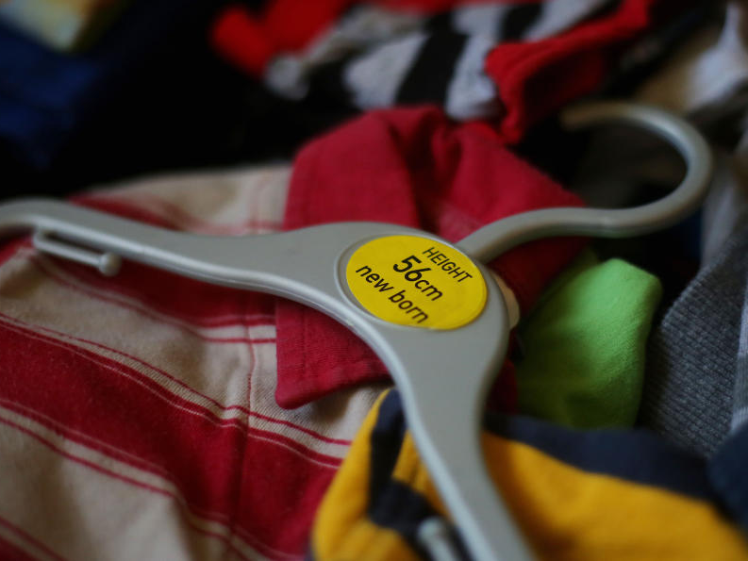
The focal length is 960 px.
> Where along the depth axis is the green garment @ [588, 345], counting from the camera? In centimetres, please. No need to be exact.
25
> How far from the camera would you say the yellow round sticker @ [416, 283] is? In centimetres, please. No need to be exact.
24
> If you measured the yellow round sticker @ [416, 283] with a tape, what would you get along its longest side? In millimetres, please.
36
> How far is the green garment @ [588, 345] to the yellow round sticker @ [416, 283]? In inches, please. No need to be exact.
2
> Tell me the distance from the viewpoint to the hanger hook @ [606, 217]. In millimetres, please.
261
